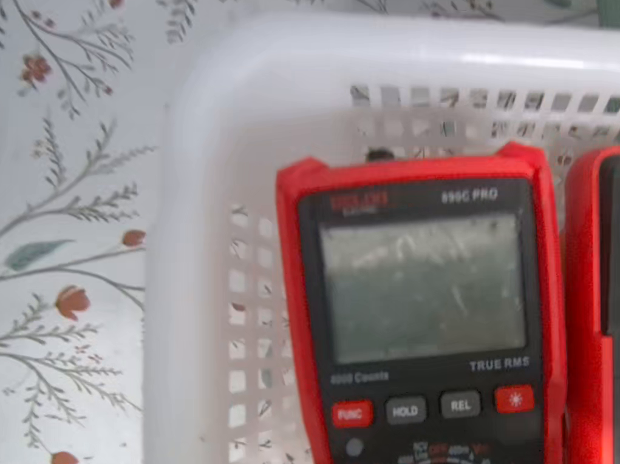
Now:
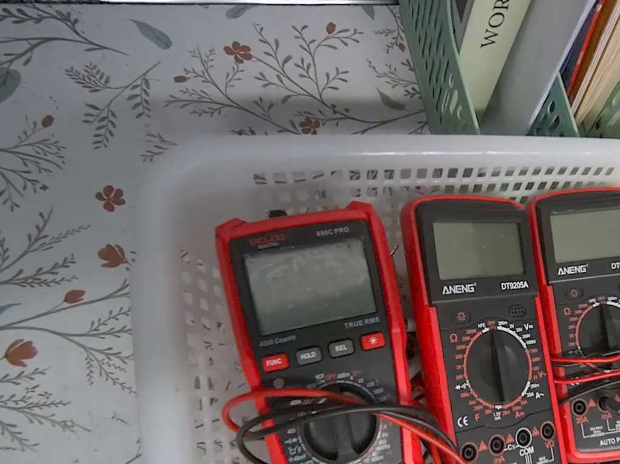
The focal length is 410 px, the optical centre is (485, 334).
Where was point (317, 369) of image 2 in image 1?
[417, 433]
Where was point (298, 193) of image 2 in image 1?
[414, 123]
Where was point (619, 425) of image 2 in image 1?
out of view
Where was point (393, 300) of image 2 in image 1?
[557, 329]
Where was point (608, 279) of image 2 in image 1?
out of view
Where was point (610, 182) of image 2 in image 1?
out of view
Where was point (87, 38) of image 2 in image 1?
out of view
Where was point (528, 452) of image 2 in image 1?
out of view
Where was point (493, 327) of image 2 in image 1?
out of view
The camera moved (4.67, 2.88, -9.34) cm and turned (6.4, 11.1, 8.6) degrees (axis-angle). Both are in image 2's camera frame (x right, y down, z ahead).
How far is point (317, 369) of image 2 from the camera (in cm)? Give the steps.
Match in image 1: (417, 433)
Lens distortion: small
Without the rotation = (417, 433) rotated by (-6.4, -11.1, -8.6) degrees = (349, 506)
Disparity in y = 506 - 369 = 137 px
Pixels from centre = 506 - 334 = 172 px
Depth = (focal length * move down - pixels from centre * move ahead) / disparity = (410 * 2.88 - 172 * (-9.34)) / 137 = (1180.8 - (-1606.48)) / 137 = 2787.28 / 137 = 20.3 cm
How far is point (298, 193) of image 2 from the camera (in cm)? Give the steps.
Match in image 1: (414, 123)
Lens distortion: small, but non-square pixels can throw off triangulation
Estimated depth ≈ 24.7 cm
